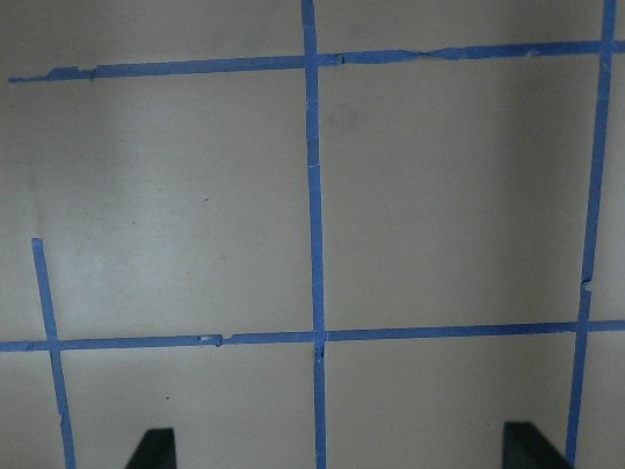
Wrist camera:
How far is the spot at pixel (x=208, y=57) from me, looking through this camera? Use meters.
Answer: 0.437 meters from the camera.
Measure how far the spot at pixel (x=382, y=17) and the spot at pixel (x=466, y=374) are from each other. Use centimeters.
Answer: I get 32.4 centimeters.
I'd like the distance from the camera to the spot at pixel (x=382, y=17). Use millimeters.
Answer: Maybe 433 millimeters.
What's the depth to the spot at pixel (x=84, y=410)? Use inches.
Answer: 20.0 inches.
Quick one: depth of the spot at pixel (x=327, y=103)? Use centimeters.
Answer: Depth: 44.7 centimeters.
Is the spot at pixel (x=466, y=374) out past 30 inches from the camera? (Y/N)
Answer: N
